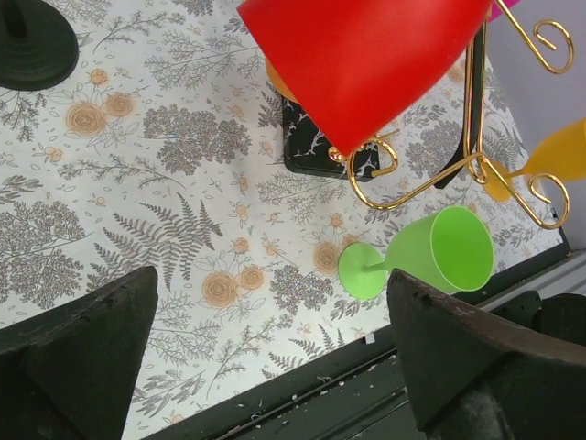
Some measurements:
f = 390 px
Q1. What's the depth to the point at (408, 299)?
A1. approx. 12.4 cm

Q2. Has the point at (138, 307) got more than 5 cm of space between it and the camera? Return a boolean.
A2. true

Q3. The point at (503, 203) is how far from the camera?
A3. approx. 68.8 cm

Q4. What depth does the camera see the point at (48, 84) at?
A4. approx. 40.6 cm

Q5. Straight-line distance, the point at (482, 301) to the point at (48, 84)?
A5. approx. 64.9 cm

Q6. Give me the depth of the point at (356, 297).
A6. approx. 51.4 cm

